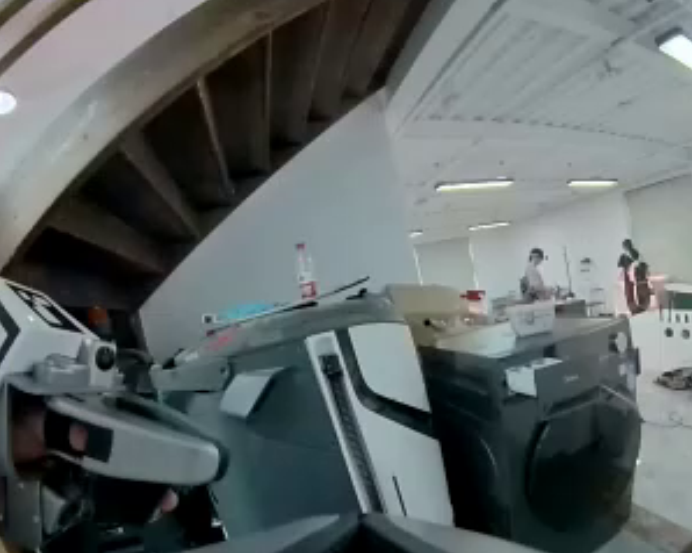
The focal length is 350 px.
**How far does pixel (244, 444) lie from the point of view of this shot?**
~70.3 cm

**I need to know which of pixel (593, 293) and pixel (449, 393) is farther from the camera.**
pixel (593, 293)

**I'd like the distance from the camera to pixel (665, 526).**
~83.6 cm

**For the log: distance between pixel (593, 293) and pixel (621, 115)?**
~268.7 cm

**Pixel (525, 377) or pixel (358, 170): which one is nearer the camera?**
pixel (525, 377)

